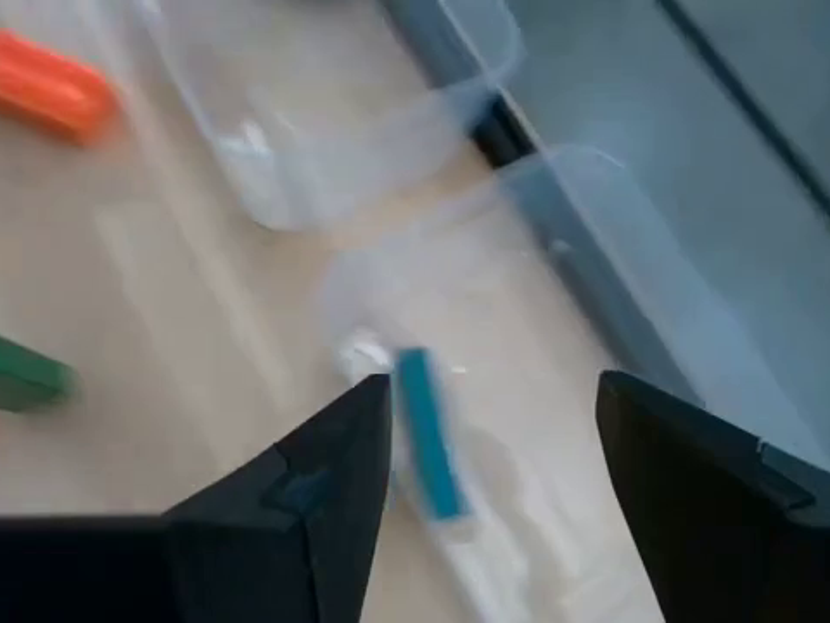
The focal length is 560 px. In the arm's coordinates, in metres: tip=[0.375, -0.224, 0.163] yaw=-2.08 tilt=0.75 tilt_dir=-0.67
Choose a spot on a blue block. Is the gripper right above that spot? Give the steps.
Blue block: pixel (429, 445)
Where the gripper would land: (415, 475)
Error right in the image ≈ 0.005 m
Error up in the image ≈ 0.012 m
Image right, in the arm's axes = (cos(yaw), sin(yaw)) = (cos(-2.08), sin(-2.08)) = (-0.487, -0.873)
Image up, in the arm's axes = (-sin(yaw), cos(yaw)) = (0.873, -0.487)
Move = error right × image right + error up × image up = 0.005 × (-0.487, -0.873) + 0.012 × (0.873, -0.487) = (0.008, -0.010) m
Goal = tip + move = (0.375, -0.224) + (0.008, -0.010) = (0.383, -0.234) m
Length of the move = √(0.008² + (-0.010)²) = 0.013 m
Lined up (within 0.02 m)? 0.013 < 0.02, so yes
